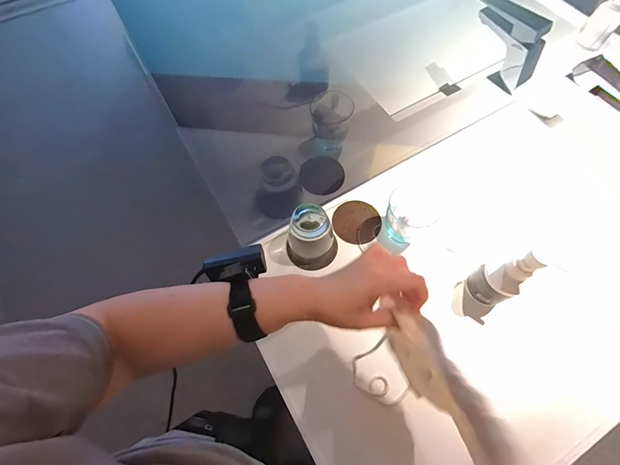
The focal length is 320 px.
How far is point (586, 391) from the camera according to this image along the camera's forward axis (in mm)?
491

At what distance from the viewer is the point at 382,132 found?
713 millimetres

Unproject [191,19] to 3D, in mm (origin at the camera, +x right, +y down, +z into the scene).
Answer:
(-219, -394, 589)

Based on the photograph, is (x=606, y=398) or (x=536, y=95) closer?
(x=606, y=398)

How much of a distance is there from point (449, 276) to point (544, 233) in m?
0.235

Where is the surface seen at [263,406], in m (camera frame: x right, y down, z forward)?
(-0.164, 0.619, 1.135)

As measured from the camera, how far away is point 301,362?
0.533 m

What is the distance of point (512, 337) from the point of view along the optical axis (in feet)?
1.737

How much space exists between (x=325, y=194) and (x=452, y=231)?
258 millimetres

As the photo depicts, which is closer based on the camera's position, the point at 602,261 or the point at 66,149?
the point at 66,149

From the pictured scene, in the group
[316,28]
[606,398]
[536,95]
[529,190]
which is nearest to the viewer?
[606,398]

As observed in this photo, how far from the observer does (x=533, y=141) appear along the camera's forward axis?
70.3cm

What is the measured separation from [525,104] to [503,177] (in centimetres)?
21.9

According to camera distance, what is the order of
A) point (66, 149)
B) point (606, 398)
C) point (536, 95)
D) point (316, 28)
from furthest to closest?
point (316, 28), point (536, 95), point (606, 398), point (66, 149)

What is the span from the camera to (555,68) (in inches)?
31.27

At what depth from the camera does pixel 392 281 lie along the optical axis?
0.324 metres

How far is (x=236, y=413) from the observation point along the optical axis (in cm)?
113.0

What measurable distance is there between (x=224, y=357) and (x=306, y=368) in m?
0.708

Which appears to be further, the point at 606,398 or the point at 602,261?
the point at 602,261

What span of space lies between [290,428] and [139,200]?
0.953 metres

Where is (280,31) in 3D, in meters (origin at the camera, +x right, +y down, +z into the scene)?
(-0.075, -0.517, 0.822)

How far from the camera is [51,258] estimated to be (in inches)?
18.96

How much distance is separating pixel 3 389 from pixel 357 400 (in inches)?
17.20
